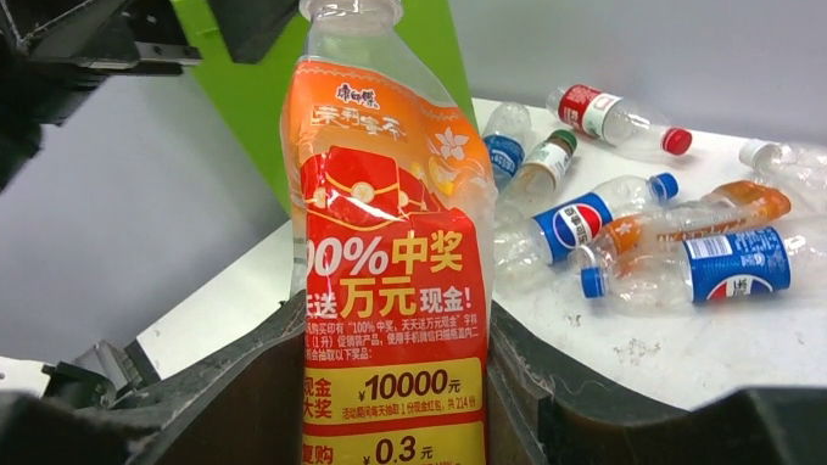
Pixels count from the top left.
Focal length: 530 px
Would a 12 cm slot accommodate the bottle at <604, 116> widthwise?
Yes

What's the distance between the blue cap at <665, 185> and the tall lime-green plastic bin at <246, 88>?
48.1 cm

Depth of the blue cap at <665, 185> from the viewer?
58.7 cm

